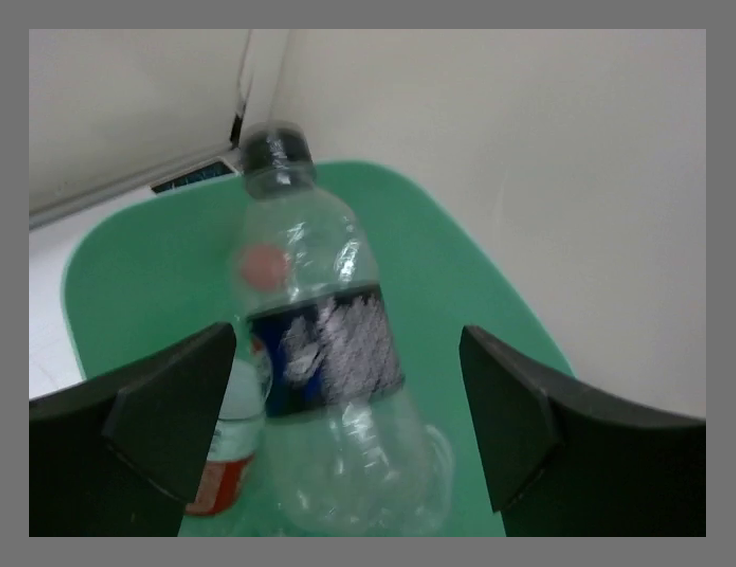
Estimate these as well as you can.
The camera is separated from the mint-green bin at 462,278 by 26.6 cm.
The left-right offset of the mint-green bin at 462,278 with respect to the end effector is 7.1 cm to the right.
